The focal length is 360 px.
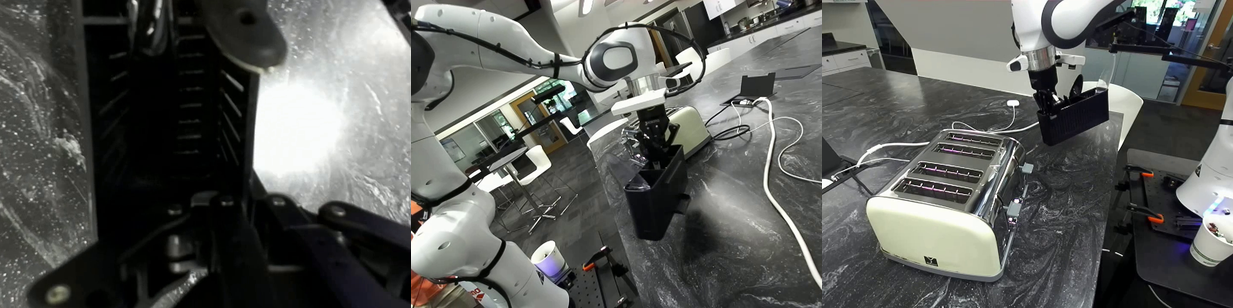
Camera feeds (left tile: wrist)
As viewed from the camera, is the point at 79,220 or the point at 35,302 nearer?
the point at 35,302

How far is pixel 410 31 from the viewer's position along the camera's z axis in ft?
1.134

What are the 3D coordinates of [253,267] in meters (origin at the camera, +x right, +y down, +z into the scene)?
(0.011, 0.027, 0.089)

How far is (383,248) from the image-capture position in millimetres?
113

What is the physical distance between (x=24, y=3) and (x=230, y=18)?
0.737 ft

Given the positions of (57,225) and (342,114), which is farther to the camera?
(342,114)

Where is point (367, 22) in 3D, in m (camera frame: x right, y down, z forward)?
(0.141, -0.116, 0.333)

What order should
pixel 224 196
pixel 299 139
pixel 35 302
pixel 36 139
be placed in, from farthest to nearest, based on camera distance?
pixel 299 139
pixel 36 139
pixel 224 196
pixel 35 302

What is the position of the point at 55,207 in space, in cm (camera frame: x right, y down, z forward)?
(-12.6, 4.4, 29.1)

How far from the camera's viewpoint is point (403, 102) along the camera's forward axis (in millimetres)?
352

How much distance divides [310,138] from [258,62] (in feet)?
0.801

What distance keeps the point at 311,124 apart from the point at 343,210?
219 mm

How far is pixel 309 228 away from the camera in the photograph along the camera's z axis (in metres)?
0.109

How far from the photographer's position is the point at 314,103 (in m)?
0.332

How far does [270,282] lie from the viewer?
0.083 m

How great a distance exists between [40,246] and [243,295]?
0.871 ft

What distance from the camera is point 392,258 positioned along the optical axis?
0.112m

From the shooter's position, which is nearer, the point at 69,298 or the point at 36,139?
the point at 69,298

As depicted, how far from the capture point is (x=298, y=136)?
1.093 ft

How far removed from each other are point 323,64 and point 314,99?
0.031 metres

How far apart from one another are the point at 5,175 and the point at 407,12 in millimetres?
375

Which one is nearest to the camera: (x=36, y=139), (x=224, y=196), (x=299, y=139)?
(x=224, y=196)

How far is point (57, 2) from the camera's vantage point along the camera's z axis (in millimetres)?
270
